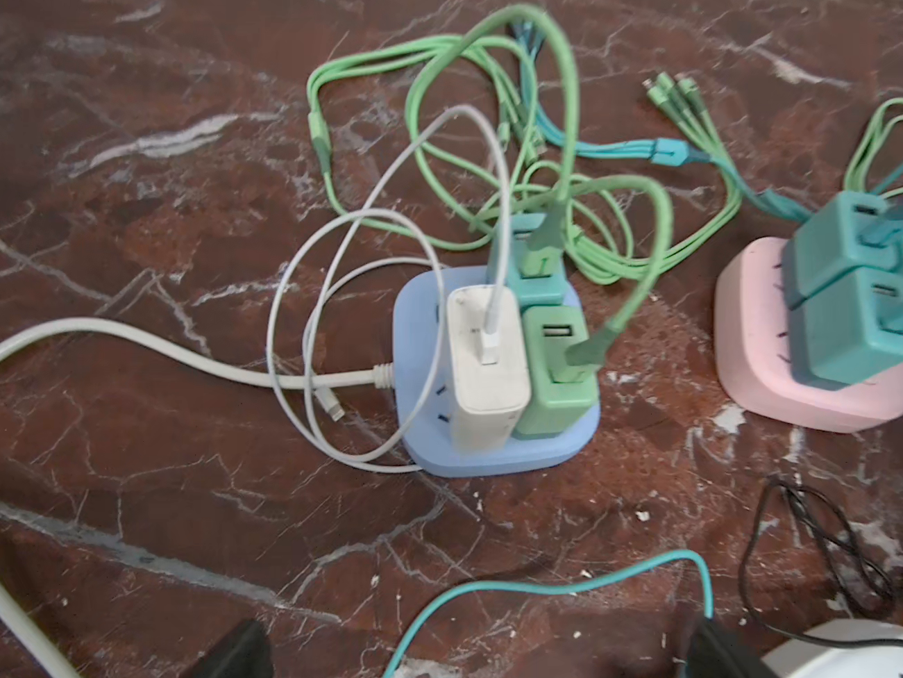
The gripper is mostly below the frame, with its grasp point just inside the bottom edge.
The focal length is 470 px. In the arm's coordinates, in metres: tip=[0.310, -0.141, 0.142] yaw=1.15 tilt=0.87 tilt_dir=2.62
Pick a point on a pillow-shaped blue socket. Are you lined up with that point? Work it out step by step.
Pillow-shaped blue socket: at (428, 429)
Where the gripper would land if lowered straight down: (440, 617)
Error right in the image ≈ -0.009 m
Error up in the image ≈ 0.075 m
Image right, in the arm's axes = (cos(yaw), sin(yaw)) = (cos(1.15), sin(1.15)) = (0.408, 0.913)
Image up, in the arm's axes = (-sin(yaw), cos(yaw)) = (-0.913, 0.408)
Move = error right × image right + error up × image up = -0.009 × (0.408, 0.913) + 0.075 × (-0.913, 0.408) = (-0.072, 0.022) m
Goal = tip + move = (0.310, -0.141) + (-0.072, 0.022) = (0.238, -0.119) m
Distance to move = √((-0.072)² + 0.022²) = 0.075 m
Lined up (within 0.02 m)? 0.075 ≥ 0.02, so no
